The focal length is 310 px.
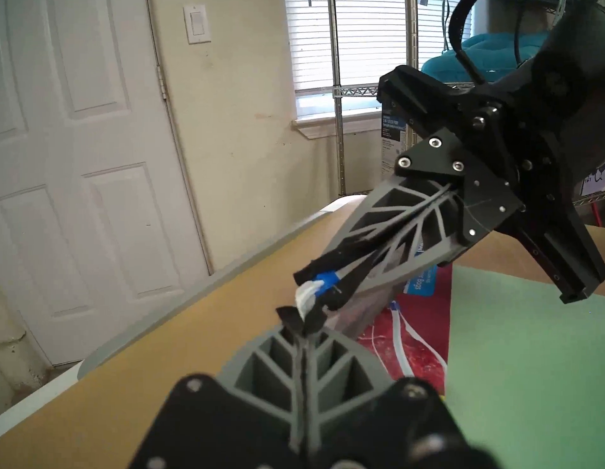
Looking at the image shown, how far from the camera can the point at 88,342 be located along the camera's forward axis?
1205mm

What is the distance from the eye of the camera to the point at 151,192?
1.061m

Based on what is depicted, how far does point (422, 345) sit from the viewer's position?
23.5cm

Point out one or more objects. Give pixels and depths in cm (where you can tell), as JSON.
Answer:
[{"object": "small blue slider", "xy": [326, 280], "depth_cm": 13.3}, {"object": "clear ziplock bag", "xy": [357, 314]}]

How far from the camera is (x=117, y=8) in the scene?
812 millimetres

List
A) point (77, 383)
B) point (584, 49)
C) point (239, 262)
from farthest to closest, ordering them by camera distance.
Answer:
point (239, 262) > point (77, 383) > point (584, 49)

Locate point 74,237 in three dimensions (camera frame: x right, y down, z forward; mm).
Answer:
(-829, 9, 1039)

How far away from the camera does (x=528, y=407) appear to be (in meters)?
0.172

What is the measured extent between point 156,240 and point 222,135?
464 millimetres

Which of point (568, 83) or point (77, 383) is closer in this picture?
point (568, 83)

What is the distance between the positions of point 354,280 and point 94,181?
45.22 inches

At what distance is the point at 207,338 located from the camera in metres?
0.263

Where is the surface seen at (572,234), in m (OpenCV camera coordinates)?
(0.121, -0.001, 0.122)

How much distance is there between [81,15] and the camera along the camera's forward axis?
2.584 ft

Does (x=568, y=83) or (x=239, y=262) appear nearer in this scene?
(x=568, y=83)

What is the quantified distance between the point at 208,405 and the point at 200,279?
1.240 metres

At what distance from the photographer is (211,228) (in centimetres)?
114.0

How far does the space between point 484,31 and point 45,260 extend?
198.1cm
